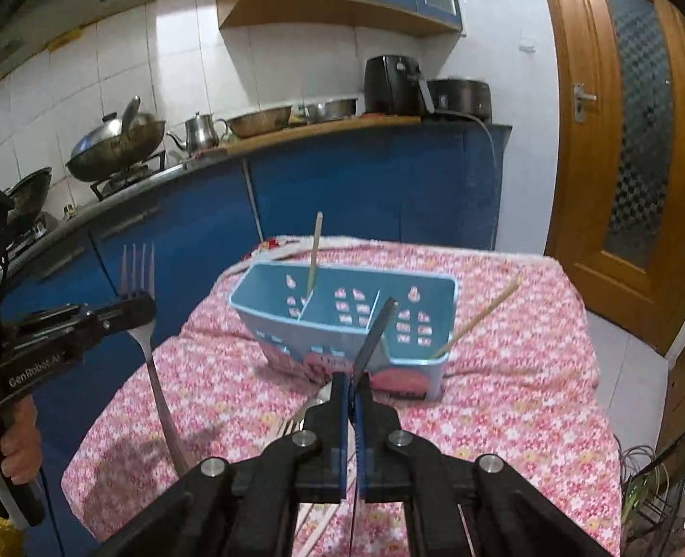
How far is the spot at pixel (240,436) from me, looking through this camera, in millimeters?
239

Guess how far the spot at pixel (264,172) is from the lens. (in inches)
25.5

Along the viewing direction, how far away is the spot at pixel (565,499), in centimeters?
13.1

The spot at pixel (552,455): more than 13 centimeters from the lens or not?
yes

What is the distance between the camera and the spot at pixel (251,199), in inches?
25.8

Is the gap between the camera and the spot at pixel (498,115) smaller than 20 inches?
no

